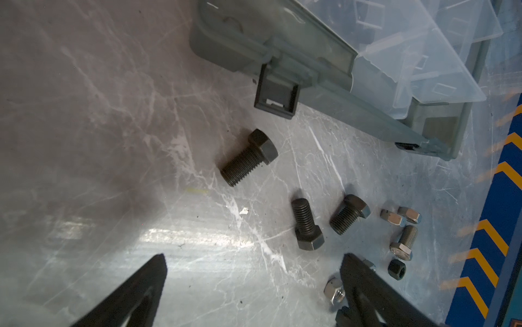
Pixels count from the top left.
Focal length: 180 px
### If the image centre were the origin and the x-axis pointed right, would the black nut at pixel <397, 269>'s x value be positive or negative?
positive

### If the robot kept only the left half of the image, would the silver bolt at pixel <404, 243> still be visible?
no

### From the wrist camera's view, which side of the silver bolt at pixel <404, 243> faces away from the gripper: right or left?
right

